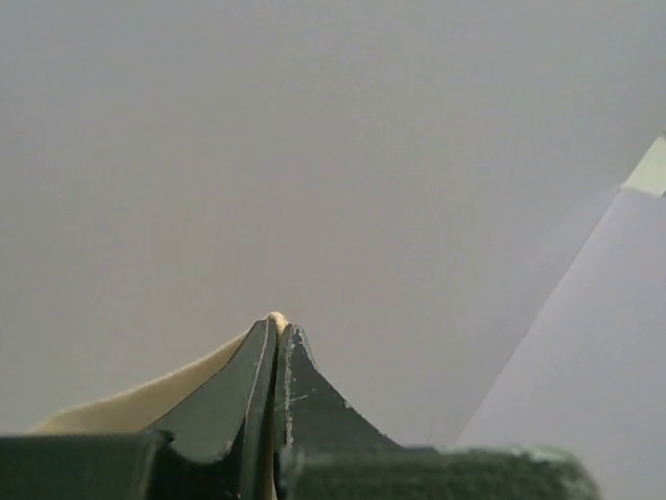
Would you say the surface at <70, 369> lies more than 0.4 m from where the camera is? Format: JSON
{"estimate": true}

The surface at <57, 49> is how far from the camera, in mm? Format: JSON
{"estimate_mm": 475}

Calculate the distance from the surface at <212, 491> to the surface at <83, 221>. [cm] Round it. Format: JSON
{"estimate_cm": 58}

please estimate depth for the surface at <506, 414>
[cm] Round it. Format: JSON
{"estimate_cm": 103}

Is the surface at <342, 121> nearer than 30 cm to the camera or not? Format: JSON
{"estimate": false}

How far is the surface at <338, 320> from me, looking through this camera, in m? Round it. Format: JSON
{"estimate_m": 0.79}

